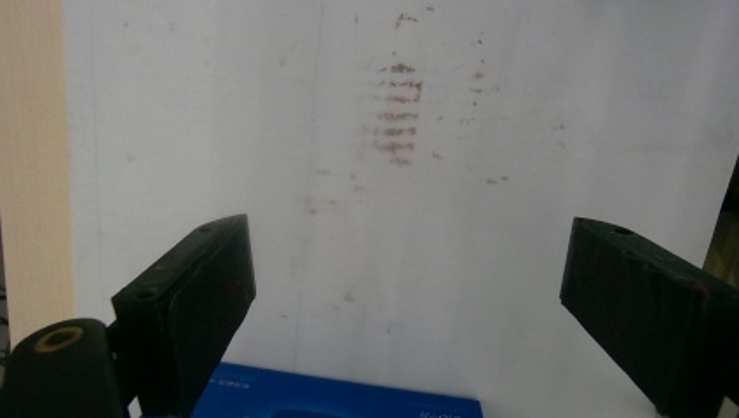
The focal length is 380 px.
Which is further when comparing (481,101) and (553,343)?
(553,343)

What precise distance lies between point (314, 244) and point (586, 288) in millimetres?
234

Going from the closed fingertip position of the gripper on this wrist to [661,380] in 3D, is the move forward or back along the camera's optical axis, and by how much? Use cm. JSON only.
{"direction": "back", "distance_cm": 4.5}

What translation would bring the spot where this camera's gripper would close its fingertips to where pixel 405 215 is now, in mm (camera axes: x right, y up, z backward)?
(18, 2, -177)

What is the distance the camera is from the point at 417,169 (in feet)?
0.925

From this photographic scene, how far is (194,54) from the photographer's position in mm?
285

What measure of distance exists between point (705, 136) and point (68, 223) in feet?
1.636

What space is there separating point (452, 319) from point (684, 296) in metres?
0.250

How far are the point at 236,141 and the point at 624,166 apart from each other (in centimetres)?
28.7

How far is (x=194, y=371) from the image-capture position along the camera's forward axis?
0.228 ft

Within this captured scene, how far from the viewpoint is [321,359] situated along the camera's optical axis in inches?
12.62

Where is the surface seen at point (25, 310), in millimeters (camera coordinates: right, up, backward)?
(-317, -94, -346)

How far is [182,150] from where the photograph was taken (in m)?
0.300

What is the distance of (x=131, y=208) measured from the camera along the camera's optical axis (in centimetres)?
31.4

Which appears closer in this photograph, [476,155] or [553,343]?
[476,155]

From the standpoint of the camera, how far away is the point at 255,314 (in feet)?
1.047

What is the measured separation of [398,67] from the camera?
270 mm

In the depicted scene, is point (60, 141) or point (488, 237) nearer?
point (488, 237)

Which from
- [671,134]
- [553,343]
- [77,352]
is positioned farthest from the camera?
[553,343]

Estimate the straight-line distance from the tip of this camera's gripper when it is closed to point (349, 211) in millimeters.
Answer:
183

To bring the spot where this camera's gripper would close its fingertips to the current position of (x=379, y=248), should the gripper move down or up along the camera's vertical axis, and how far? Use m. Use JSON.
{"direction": "down", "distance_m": 0.024}

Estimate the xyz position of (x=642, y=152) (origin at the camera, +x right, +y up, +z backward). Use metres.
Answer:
(0.193, 0.040, -0.263)

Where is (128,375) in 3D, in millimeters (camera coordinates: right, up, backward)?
(-41, -29, -64)

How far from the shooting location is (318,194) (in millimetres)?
294

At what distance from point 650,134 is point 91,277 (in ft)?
1.513

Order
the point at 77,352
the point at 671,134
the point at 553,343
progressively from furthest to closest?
the point at 553,343 > the point at 671,134 > the point at 77,352

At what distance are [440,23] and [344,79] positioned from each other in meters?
0.077
